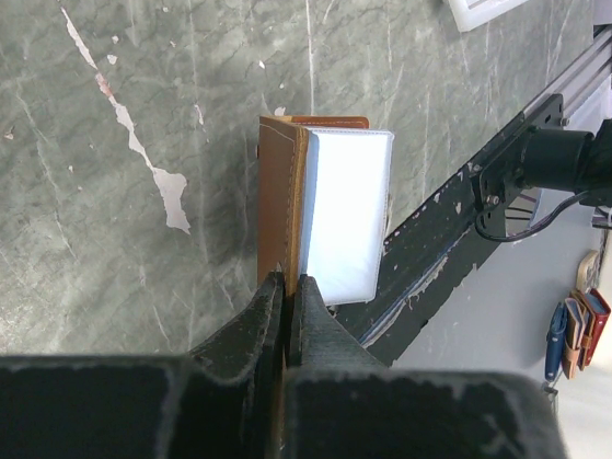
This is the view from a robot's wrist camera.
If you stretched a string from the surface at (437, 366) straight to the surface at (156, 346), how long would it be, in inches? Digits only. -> 12.6
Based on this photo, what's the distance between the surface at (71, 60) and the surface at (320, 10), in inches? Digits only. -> 5.8
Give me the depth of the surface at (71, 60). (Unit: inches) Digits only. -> 7.2
